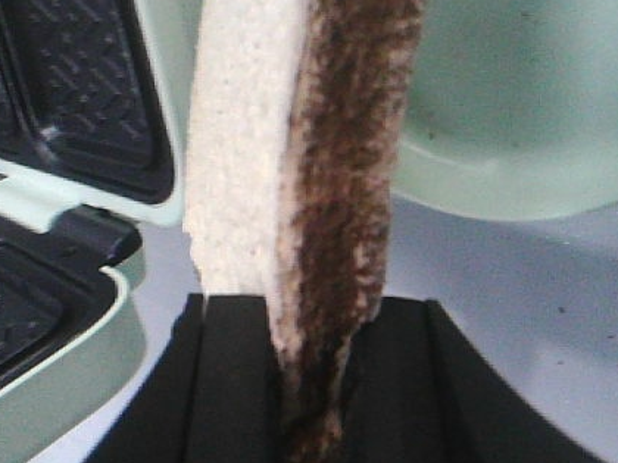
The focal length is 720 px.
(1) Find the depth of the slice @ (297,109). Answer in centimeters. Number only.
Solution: 9.5
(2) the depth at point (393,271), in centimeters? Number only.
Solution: 26.9
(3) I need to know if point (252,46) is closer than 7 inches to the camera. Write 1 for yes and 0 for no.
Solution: 1
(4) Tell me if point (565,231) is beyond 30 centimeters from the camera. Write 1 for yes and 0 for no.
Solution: 0
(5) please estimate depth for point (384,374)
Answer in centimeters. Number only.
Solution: 9.8
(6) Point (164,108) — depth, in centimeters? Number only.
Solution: 23.7
